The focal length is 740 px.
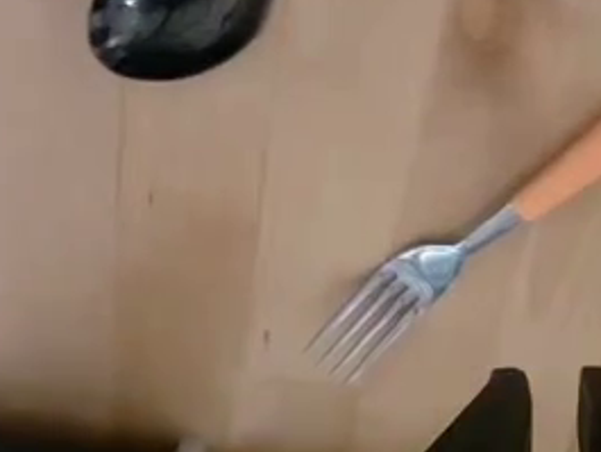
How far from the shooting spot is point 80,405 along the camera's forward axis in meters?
0.299

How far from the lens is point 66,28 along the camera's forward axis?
240 mm

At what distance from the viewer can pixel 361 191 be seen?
25.3 centimetres

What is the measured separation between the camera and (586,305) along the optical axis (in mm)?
263

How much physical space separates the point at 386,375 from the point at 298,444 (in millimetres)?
48

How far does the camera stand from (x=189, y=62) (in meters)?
0.227

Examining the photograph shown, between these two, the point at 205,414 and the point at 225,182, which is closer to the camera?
the point at 225,182

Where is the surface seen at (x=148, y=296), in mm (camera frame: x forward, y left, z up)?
(277, 52, -25)

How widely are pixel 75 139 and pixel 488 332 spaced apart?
0.155 metres

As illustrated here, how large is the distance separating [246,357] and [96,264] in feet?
0.200

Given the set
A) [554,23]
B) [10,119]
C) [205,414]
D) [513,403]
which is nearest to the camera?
[513,403]

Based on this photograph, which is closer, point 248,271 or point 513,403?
point 513,403

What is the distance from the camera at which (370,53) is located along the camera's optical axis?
0.234m

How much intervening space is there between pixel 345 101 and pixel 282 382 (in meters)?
0.113

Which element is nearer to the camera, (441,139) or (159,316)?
(441,139)

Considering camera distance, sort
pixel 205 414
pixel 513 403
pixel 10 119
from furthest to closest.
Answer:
pixel 205 414 → pixel 10 119 → pixel 513 403

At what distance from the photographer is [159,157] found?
25.5 centimetres

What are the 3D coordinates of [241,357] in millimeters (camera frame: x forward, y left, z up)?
(285, 21, -49)

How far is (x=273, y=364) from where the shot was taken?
0.936ft

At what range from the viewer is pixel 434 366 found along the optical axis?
0.280 m

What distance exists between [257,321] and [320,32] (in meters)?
0.106

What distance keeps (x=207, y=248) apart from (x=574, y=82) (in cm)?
13.6

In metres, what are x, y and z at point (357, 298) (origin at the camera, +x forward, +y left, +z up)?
(0.270, -0.021, -0.027)
